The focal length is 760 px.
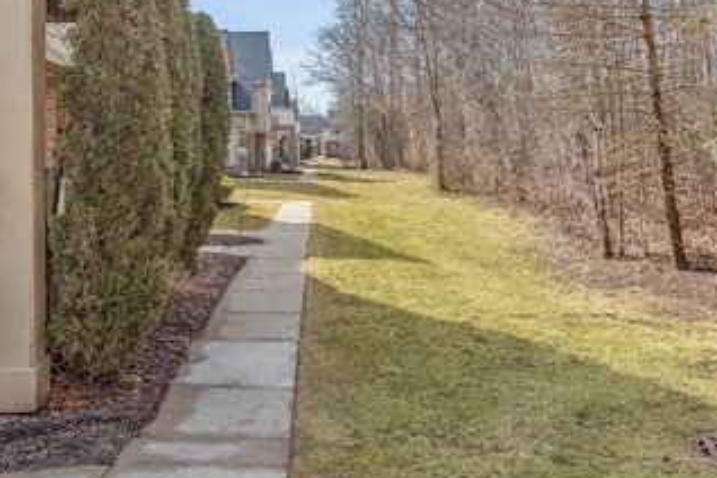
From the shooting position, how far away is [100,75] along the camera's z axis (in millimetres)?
4432

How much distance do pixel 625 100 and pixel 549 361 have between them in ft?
17.0

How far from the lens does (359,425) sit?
14.9 ft

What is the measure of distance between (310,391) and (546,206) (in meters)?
12.1

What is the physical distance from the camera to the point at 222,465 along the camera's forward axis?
3.91 meters

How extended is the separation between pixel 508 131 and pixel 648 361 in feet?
42.1

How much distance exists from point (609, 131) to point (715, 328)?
3.90 meters

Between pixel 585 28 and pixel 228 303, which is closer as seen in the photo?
pixel 228 303

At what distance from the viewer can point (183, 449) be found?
4.10 meters

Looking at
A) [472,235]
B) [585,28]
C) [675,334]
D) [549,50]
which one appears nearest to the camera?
[675,334]

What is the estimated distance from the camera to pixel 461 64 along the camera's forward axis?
19775mm

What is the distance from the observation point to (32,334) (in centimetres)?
438

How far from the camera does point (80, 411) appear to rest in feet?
15.0

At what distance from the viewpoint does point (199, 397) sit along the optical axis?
499 centimetres

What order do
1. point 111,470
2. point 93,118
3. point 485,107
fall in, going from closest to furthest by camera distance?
1. point 111,470
2. point 93,118
3. point 485,107

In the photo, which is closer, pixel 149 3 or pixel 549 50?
pixel 149 3

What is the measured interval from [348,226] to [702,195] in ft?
21.3

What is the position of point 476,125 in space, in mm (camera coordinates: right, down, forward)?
(3234, -3145, 20427)

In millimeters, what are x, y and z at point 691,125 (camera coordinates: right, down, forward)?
(4135, -1433, 9316)

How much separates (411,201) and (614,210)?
1010 cm

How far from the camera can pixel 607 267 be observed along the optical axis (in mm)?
10522

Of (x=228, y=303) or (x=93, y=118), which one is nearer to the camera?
(x=93, y=118)

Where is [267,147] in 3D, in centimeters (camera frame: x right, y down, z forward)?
(-512, -520, 4200)
